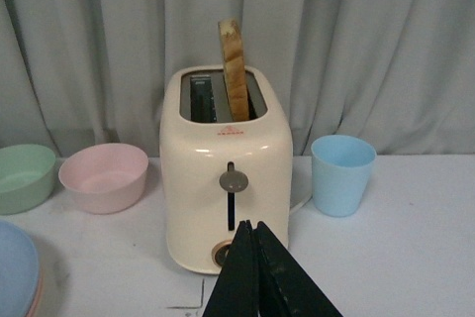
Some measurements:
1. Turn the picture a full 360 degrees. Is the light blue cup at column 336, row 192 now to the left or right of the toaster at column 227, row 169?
right
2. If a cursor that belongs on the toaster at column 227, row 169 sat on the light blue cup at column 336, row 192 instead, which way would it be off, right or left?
right
